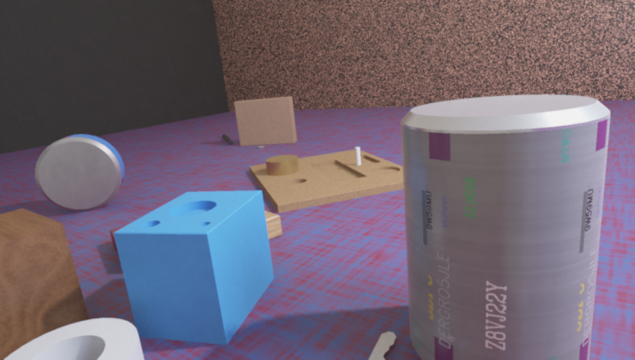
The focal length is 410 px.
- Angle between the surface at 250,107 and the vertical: 0°
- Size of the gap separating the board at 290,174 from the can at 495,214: 20.1 cm
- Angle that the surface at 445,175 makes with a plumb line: 0°
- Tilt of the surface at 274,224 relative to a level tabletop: 90°
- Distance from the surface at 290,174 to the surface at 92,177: 22.4 cm
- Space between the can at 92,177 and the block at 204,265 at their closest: 24.0 cm
